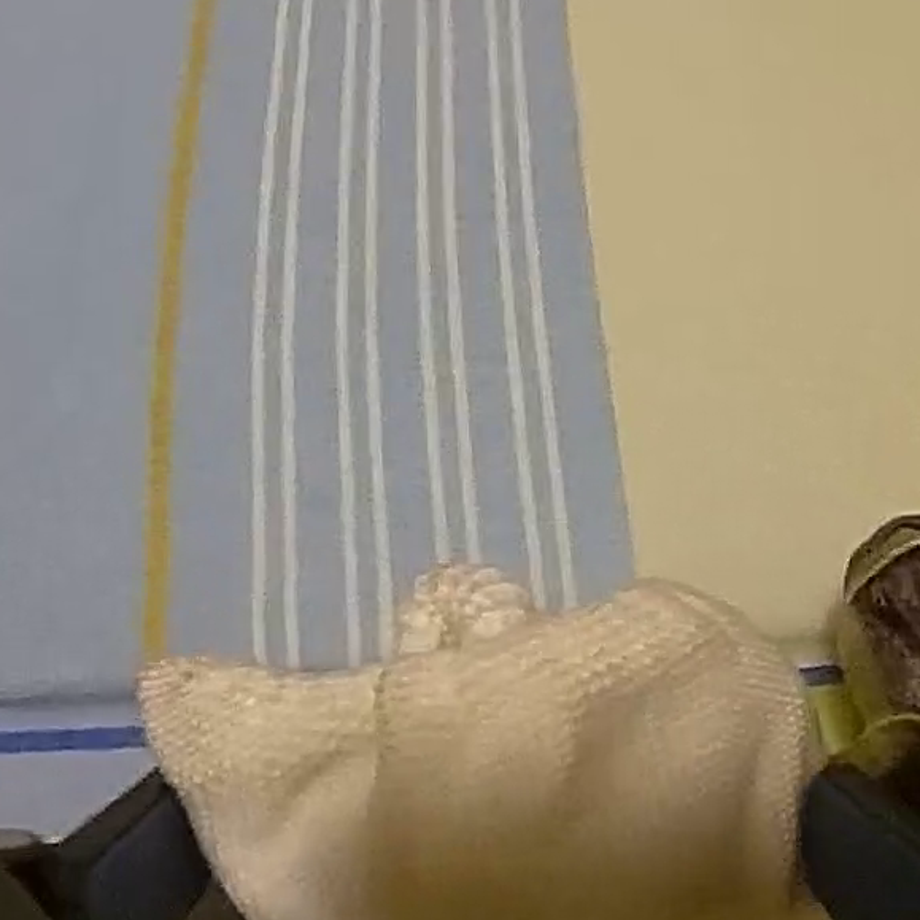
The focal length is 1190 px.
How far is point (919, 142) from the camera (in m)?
0.23
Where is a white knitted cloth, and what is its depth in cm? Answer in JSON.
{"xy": [520, 852], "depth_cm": 12.5}
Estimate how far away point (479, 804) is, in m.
0.12
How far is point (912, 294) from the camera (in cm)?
21.9
